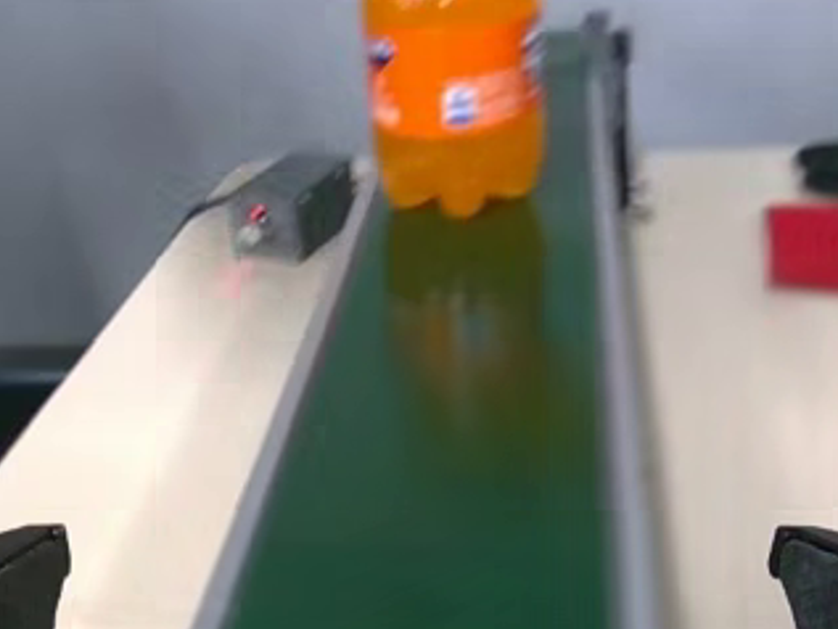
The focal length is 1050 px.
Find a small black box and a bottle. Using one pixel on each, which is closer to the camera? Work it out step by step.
Small black box: pixel (292, 202), depth ~ 51.2 cm
Bottle: pixel (450, 30), depth ~ 36.1 cm
Compare the depths: 36.1 < 51.2
Closer: bottle
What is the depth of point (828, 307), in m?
0.426
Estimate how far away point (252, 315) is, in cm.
50.4
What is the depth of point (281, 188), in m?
0.524
